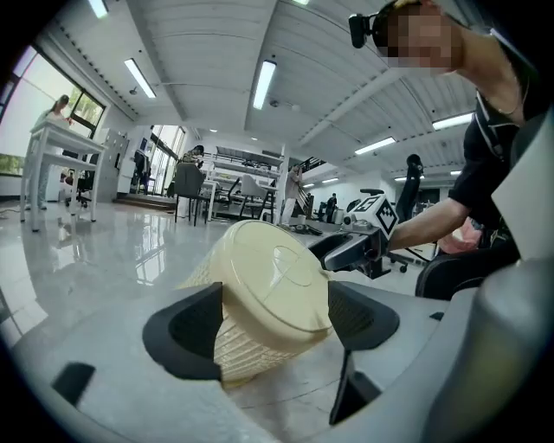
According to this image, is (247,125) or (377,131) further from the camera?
(247,125)

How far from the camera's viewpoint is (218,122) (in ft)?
10.478

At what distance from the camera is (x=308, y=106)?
2393 mm

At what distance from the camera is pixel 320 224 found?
15.826ft

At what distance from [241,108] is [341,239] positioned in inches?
152.18

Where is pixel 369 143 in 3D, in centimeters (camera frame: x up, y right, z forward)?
(231.8, 278.1, 313.1)

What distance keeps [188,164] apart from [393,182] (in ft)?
22.385

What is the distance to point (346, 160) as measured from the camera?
451.1cm

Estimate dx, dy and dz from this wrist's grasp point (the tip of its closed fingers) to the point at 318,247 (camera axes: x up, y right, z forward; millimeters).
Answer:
(-3, 78, 148)

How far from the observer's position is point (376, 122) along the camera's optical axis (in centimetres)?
224.4

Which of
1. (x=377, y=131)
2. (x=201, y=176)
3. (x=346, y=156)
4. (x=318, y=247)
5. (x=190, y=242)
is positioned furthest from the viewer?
(x=346, y=156)

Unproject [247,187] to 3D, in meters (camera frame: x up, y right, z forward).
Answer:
(0.429, -0.391, 1.670)

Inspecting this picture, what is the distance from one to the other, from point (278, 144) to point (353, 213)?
4.481m

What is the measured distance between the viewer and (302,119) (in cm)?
288.5

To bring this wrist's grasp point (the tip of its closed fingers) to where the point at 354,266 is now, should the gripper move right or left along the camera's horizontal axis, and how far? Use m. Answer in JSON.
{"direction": "right", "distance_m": 0.153}

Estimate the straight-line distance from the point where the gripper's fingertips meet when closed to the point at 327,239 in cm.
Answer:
18.2

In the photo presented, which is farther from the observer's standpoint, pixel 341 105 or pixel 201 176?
pixel 341 105

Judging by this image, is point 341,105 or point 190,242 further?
point 341,105

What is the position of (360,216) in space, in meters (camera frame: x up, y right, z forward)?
(0.006, 0.167, 0.236)

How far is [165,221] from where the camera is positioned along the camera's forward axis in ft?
4.990

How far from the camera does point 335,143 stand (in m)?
3.655

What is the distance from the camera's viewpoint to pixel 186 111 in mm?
2591

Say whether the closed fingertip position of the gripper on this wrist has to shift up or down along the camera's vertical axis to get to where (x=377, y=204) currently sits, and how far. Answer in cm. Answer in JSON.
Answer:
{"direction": "up", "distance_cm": 8.1}

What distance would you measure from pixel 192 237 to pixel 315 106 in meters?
3.436

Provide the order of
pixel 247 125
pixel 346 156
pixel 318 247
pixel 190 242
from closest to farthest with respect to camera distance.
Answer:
pixel 318 247 → pixel 190 242 → pixel 247 125 → pixel 346 156

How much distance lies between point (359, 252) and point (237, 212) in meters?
3.190

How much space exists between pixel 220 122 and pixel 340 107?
3283mm
